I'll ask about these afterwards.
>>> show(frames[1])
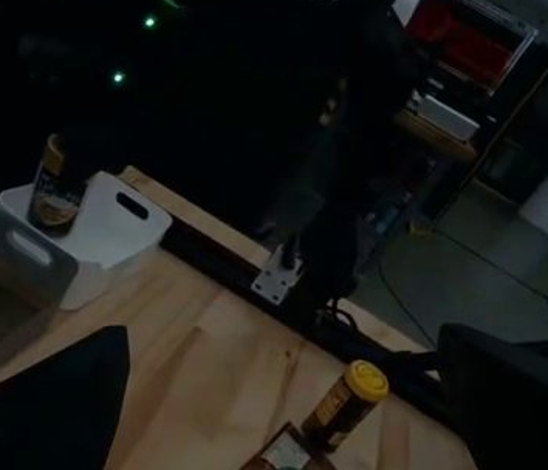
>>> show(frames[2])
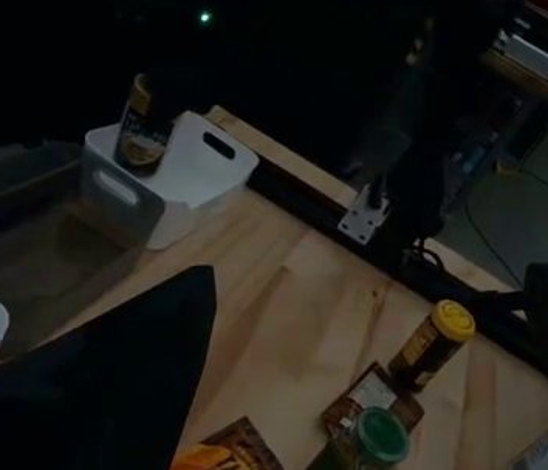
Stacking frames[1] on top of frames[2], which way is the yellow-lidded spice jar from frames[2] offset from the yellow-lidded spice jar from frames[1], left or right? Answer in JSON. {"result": "right"}
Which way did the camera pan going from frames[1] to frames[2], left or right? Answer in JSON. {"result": "left"}
